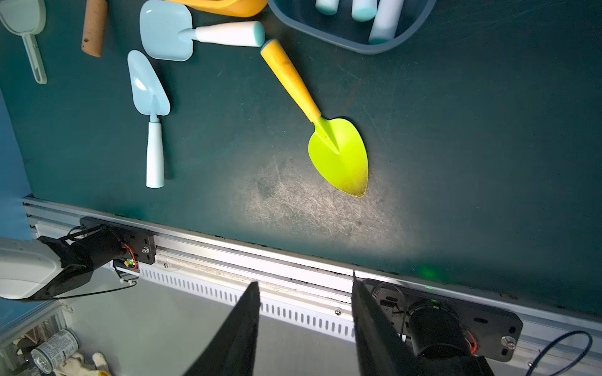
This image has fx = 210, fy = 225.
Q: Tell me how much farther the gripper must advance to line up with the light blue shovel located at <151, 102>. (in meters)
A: 0.293 m.
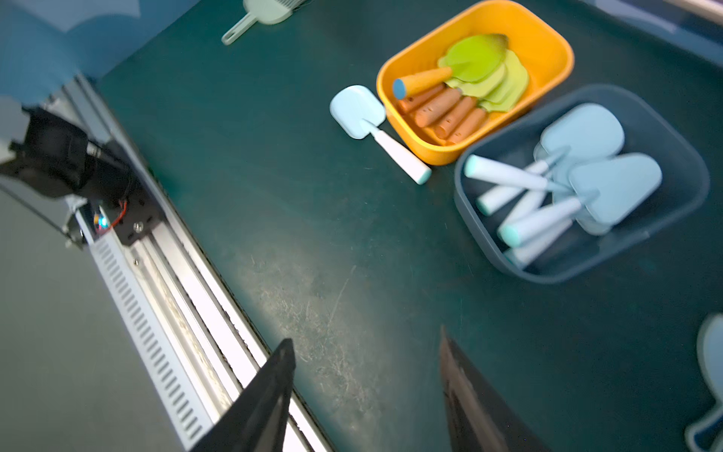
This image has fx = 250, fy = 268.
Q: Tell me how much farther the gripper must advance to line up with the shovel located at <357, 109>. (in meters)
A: 0.382 m.
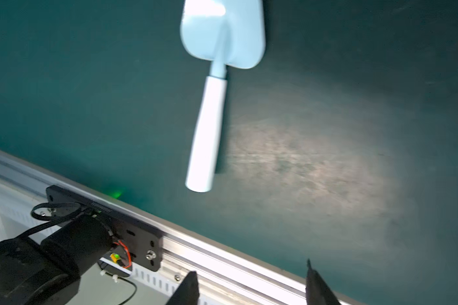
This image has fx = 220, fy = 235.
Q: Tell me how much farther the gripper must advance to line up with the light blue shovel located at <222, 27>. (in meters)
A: 0.142 m.
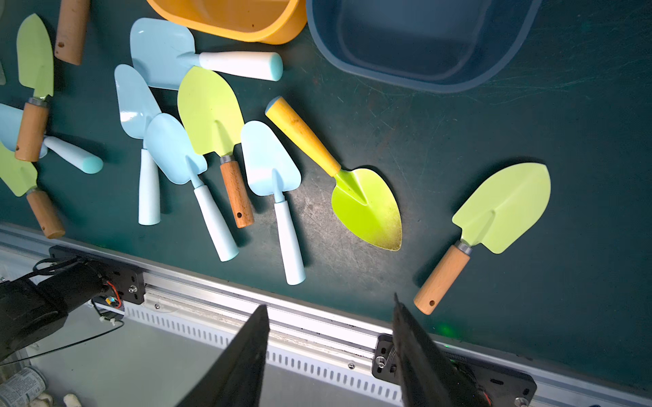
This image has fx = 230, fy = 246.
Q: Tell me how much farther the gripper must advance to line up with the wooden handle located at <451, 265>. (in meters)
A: 0.140 m.
